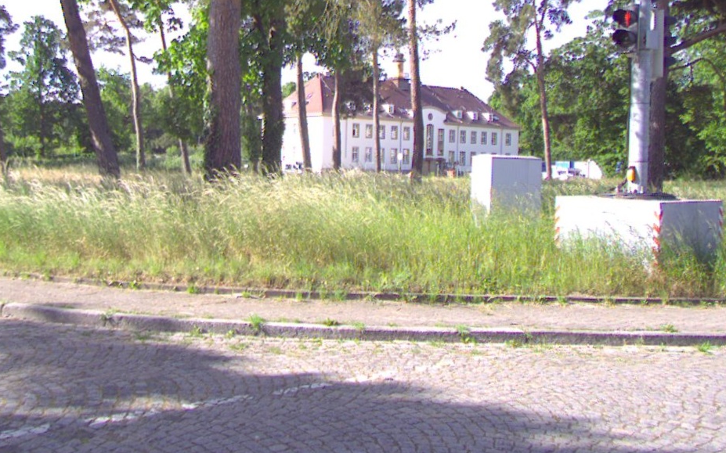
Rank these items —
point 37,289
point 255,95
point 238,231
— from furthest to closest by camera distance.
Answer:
point 255,95, point 238,231, point 37,289

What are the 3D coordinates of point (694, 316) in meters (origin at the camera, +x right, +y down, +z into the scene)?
(3.27, 0.85, 8.77)

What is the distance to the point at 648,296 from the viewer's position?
9.54 meters

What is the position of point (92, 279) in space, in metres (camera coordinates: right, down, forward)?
(-3.18, 0.62, 8.81)

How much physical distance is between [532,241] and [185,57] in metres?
12.5

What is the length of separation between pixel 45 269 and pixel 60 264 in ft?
0.61

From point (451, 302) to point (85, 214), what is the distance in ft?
15.3

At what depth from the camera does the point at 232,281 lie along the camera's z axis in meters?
8.86

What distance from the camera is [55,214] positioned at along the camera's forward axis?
967 centimetres

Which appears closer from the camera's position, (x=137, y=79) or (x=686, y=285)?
(x=686, y=285)

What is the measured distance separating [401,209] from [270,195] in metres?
1.80

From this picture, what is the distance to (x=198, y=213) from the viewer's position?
9822 mm

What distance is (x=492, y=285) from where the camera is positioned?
9.30 metres

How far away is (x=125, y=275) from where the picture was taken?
8.84 meters

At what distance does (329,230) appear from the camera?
9500 mm

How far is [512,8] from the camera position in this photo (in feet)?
247

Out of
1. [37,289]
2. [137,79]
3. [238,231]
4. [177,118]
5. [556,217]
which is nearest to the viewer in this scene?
[37,289]

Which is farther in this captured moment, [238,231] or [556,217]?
[556,217]

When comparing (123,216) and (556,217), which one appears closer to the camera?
(123,216)

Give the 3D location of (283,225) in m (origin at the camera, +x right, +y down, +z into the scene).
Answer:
(-0.99, -0.01, 9.61)

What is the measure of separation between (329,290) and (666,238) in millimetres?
4006

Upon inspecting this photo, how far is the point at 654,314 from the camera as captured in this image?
876 cm

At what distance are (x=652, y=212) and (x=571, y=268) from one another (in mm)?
1195
